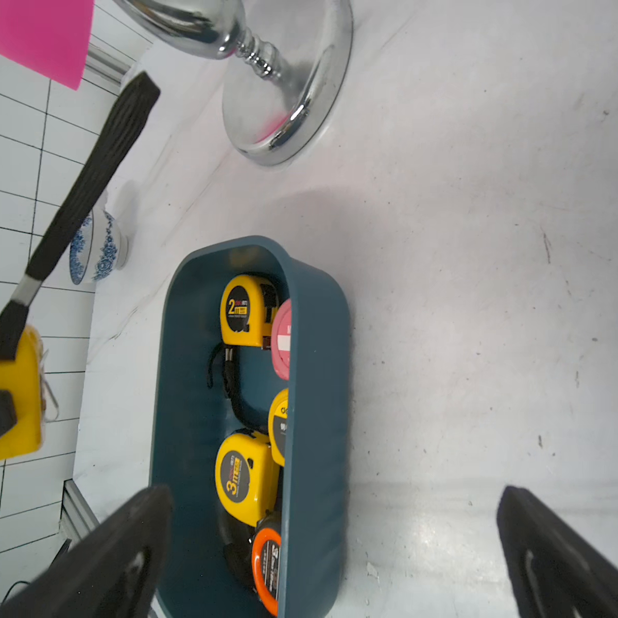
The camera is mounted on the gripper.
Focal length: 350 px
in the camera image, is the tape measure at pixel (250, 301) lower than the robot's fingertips No.
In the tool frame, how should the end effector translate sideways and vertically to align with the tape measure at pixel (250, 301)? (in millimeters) Move 69 millimeters to the left and 29 millimeters down.
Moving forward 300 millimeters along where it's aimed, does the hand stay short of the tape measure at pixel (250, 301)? No
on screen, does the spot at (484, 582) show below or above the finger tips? The spot at (484, 582) appears below the finger tips in the photo.
